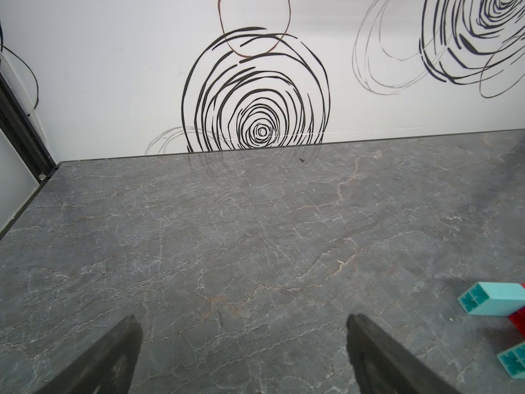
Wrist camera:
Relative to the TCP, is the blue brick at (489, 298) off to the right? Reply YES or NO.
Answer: YES.
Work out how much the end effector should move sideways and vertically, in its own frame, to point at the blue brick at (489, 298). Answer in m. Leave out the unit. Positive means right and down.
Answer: (0.23, 0.08)
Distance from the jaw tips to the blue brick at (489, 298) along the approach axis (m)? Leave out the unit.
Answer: 0.08
